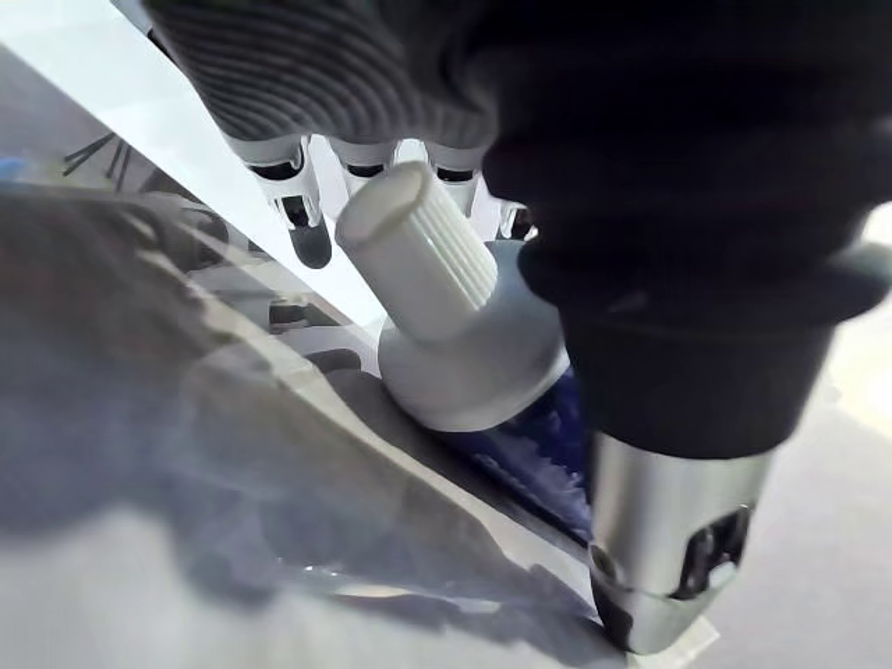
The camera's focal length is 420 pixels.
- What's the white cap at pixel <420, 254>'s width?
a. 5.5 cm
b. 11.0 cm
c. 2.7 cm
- c. 2.7 cm
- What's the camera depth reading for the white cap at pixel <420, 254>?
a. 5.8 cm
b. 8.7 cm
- b. 8.7 cm
